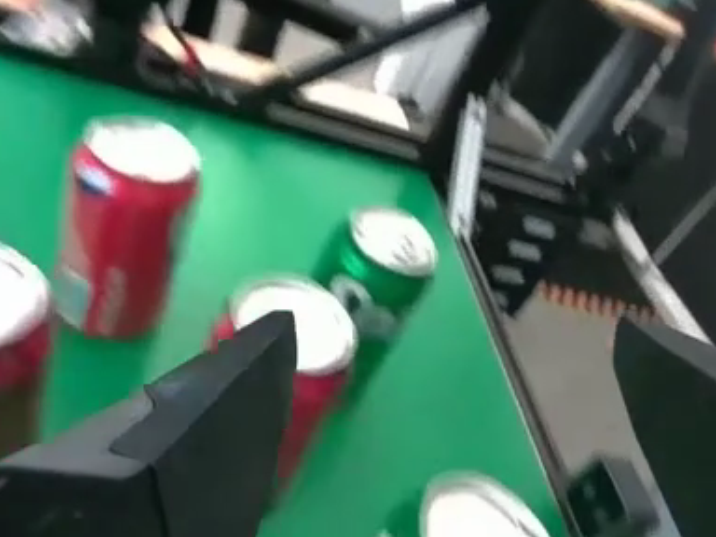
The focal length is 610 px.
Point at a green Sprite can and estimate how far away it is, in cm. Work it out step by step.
Location: (379, 263)
Edge pixels: (320, 262), (407, 314)
Apparent span = sqrt((407 - 320)^2 + (314 - 262)^2) = 101 px
Actual span ≈ 5.7 cm
Distance = focal length * actual span / apparent span = 610 * 5.7 / 101 = 34.4 cm
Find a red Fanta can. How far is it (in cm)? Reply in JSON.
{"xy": [288, 293], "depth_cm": 27.5}
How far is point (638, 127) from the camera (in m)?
0.71
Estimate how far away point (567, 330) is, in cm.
206.6
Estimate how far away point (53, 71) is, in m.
0.55
